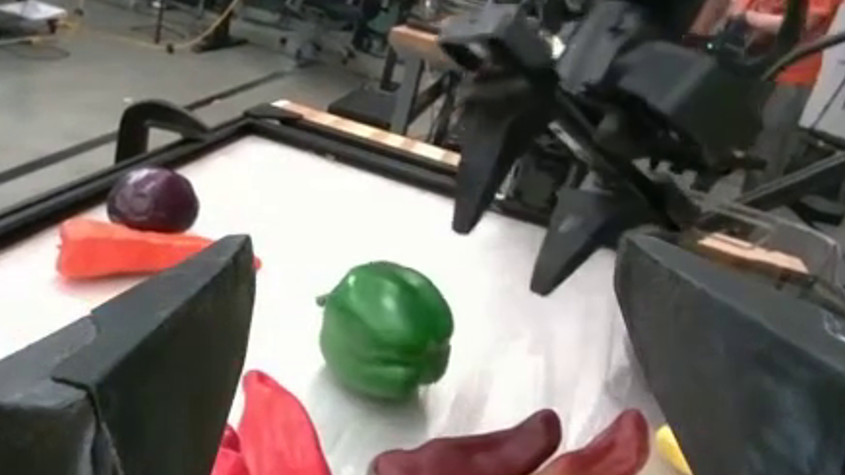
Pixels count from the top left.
From the fingertips, how would one move along the gripper's axes to arrive at the pepper?
a. left 6 millimeters, down 169 millimeters and forward 224 millimeters
b. left 6 millimeters, up 169 millimeters and forward 224 millimeters
a.
Compute the distance along the gripper's forward axis from the finger tips to the carrot.
a. 301 millimeters
b. 633 millimeters
a.
how far is the carrot off the gripper centerline, left or right?
a. right 188 millimeters
b. left 188 millimeters
b.
